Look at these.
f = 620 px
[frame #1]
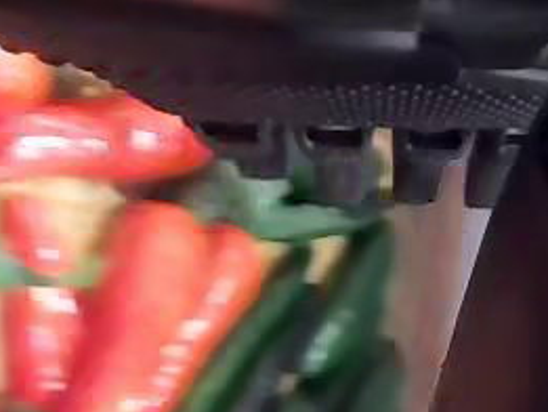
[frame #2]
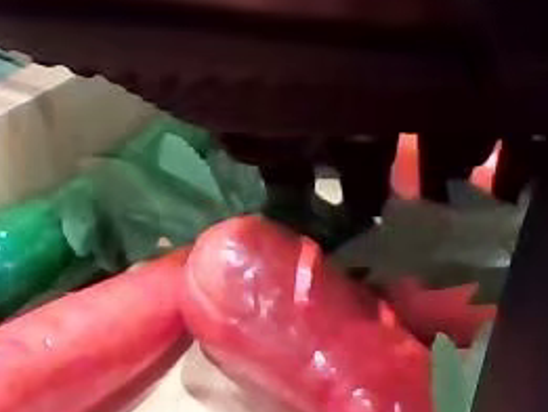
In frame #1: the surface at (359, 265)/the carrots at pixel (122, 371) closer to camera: carrots at pixel (122, 371)
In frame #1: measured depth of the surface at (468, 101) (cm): 6.7
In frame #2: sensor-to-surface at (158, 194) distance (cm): 19.4
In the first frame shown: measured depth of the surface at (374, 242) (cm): 50.6
